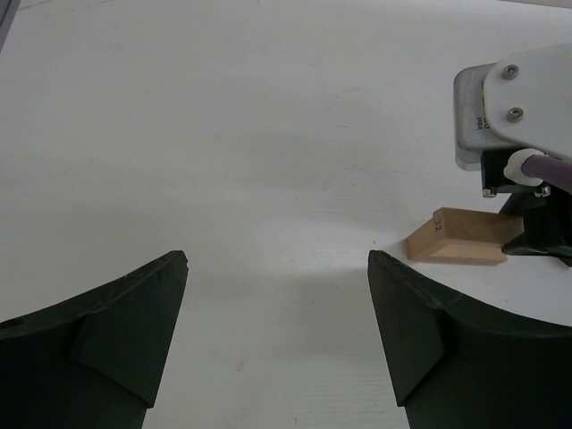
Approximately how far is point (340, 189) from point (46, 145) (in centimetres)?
31.4

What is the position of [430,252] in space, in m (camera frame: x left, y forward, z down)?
(-0.138, 0.339, 0.032)

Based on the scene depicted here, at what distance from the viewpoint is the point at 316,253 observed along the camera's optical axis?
35.2cm

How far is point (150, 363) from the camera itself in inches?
4.41

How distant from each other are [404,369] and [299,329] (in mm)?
228

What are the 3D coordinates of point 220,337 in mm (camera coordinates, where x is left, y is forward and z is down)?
(61, 310, 105)

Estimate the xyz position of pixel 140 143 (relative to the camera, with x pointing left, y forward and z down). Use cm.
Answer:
(15.9, 37.5, -8.2)

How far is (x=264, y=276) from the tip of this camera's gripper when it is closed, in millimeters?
192

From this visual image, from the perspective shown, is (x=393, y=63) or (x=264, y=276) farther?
(x=393, y=63)

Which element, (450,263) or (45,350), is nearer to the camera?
(45,350)

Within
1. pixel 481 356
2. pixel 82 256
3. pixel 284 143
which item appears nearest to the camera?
pixel 481 356

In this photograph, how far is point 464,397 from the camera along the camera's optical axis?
0.07m

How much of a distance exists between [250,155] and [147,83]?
15.3cm

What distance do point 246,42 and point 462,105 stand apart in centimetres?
37.7

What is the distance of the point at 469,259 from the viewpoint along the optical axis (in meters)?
0.36

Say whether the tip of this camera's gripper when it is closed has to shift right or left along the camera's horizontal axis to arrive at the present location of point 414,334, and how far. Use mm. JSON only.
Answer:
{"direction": "right", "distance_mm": 40}

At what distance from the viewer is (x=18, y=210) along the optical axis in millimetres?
330

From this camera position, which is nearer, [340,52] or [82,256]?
[82,256]

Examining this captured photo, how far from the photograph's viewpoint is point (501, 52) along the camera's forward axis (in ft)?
1.68

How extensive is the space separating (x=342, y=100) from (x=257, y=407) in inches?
13.82

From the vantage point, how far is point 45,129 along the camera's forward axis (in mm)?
367

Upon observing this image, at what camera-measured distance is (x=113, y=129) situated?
0.38 m

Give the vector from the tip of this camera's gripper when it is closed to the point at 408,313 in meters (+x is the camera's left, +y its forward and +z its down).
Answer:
(-0.039, -0.052, 0.010)

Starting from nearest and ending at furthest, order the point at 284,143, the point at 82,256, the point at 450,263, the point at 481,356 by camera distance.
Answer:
the point at 481,356
the point at 82,256
the point at 450,263
the point at 284,143

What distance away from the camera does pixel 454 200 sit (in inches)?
15.71

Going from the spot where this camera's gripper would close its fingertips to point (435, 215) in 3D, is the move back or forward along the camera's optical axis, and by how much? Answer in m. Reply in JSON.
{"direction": "forward", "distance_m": 0.143}

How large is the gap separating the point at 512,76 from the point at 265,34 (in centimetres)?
39.5
